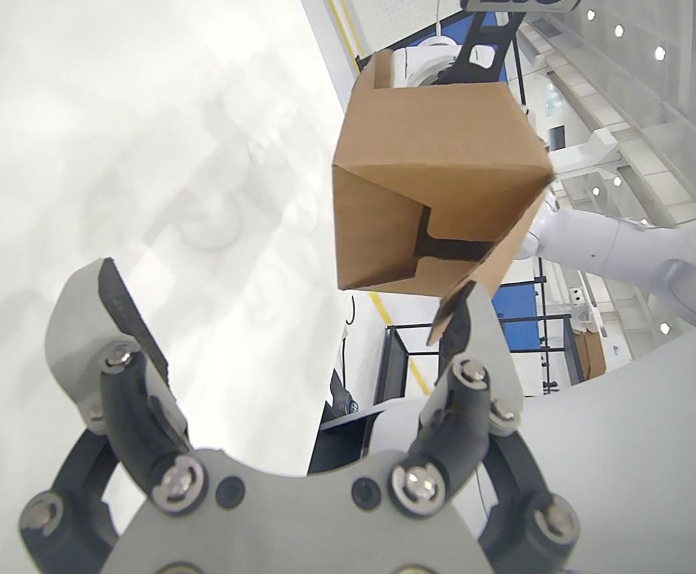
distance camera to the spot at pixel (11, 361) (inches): 5.2
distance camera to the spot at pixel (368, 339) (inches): 85.3
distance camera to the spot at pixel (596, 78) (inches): 199.6
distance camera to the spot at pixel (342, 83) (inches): 92.2
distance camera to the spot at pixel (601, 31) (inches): 189.9
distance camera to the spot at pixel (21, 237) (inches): 5.5
